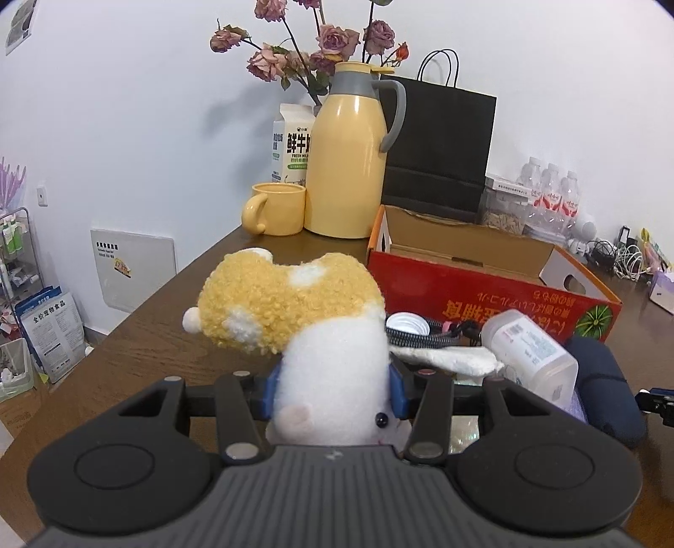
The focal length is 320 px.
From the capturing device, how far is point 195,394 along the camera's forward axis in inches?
3.56

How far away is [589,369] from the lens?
0.213m

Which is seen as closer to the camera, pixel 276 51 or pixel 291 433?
pixel 291 433

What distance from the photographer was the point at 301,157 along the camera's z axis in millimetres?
576

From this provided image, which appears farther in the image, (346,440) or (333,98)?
(333,98)

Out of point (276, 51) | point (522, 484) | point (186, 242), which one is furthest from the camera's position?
point (186, 242)

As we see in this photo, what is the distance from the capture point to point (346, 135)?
18.47 inches

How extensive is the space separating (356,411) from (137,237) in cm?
105.3

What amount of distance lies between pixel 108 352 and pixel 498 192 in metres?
0.687

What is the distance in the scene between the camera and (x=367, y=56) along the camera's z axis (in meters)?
0.493

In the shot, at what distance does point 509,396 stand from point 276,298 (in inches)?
3.83

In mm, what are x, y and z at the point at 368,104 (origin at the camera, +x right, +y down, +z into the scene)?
(55, -293, 461)

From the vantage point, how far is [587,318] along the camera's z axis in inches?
10.93

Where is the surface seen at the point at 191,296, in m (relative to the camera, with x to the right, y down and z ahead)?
(-0.160, 0.017, 0.325)

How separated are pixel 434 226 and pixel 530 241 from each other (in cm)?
17.9

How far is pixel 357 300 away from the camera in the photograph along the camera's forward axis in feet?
0.443

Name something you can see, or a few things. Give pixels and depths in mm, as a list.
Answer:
- yellow-and-white plush toy (291, 295): 132 mm
- yellow thermos (350, 160): 485 mm
- red box (485, 291): 293 mm

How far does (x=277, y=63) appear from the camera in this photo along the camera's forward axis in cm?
46.0
